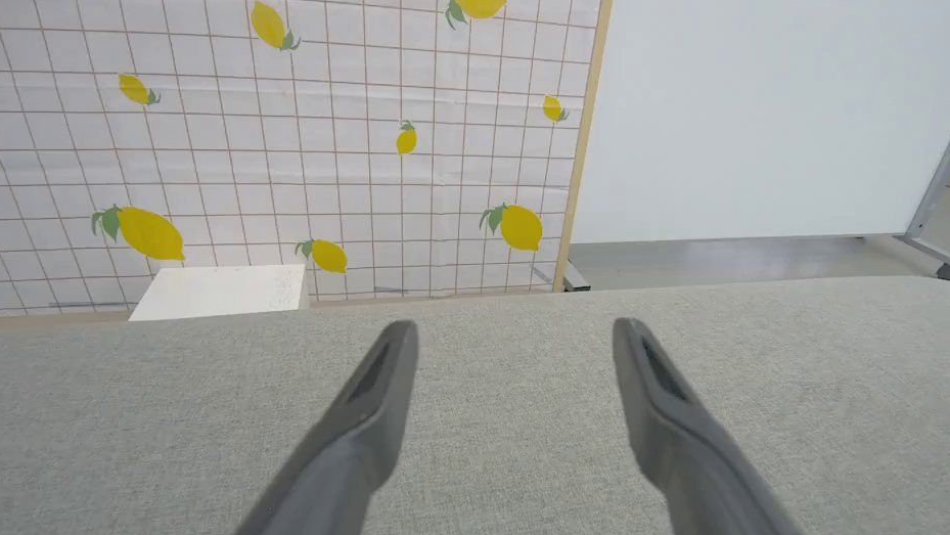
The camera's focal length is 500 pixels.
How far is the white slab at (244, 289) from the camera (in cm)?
71.3
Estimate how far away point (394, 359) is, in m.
0.097
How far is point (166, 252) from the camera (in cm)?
77.5
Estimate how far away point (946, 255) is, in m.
1.301
